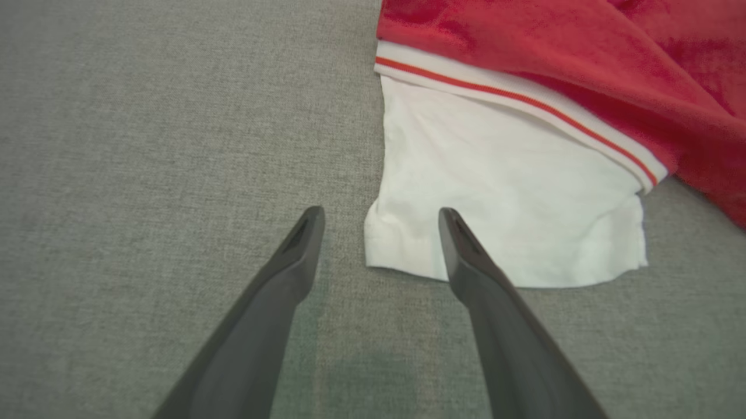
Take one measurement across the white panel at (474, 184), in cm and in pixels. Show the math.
Actual size: about 12.3 cm
Edges: (383, 174), (641, 203)
Apparent size = sqrt((641 - 383)^2 + (203 - 174)^2) = 260 px
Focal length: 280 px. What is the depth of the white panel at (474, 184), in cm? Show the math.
Distance = focal length * actual size / apparent size = 280 * 12.3 / 260 = 13.2 cm
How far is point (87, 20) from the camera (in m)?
0.166
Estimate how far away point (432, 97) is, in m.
0.151
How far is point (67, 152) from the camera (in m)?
0.124
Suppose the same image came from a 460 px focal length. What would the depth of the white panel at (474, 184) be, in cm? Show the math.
Distance = focal length * actual size / apparent size = 460 * 12.3 / 260 = 21.8 cm
